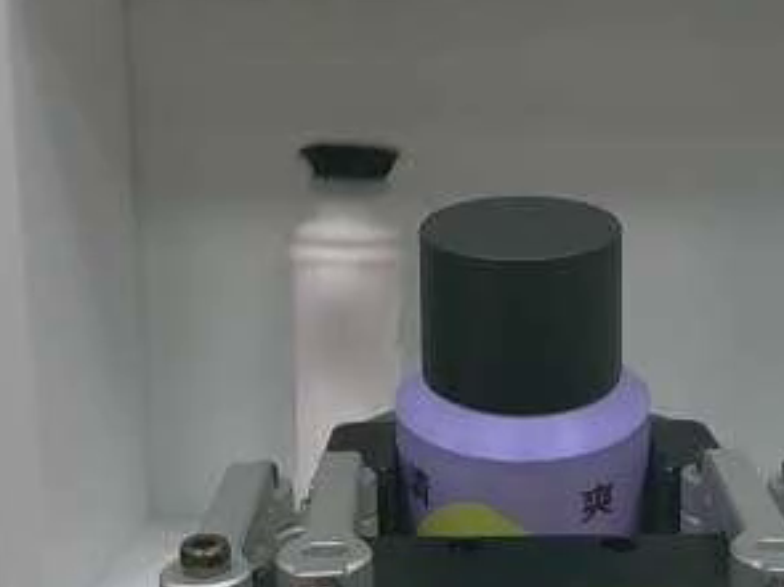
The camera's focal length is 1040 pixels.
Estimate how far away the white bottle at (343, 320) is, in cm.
34.3
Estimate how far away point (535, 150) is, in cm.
38.3
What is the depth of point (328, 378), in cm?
33.8
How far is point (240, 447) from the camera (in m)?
0.397
